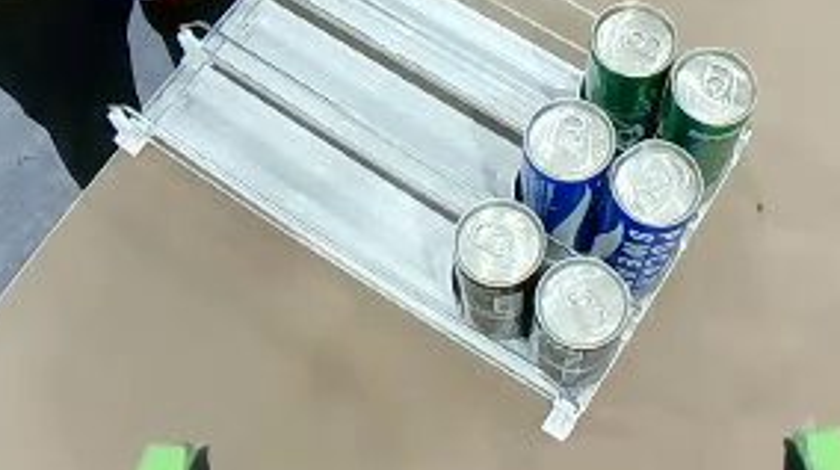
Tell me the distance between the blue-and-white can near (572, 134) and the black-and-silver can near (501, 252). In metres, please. Approximately 0.077 metres.
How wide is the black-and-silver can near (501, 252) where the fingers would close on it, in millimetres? Approximately 47 millimetres.
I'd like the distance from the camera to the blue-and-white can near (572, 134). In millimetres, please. Approximately 594 millimetres.
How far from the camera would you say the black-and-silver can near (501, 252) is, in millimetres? Approximately 581 millimetres.
